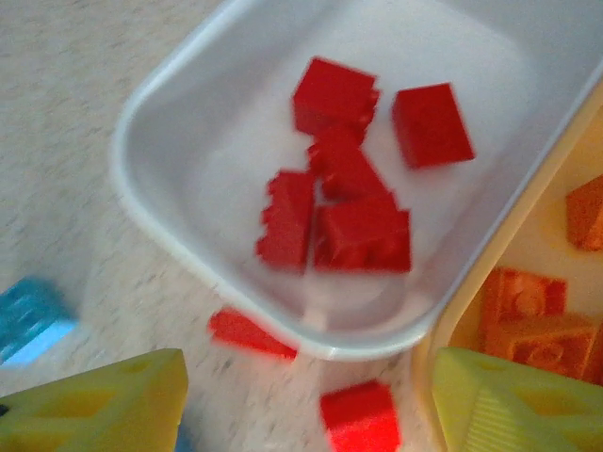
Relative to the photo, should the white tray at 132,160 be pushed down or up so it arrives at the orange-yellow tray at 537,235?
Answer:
down
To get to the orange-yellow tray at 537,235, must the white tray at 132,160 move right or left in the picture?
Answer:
right
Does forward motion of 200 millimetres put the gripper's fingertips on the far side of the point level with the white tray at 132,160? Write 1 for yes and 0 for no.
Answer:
1
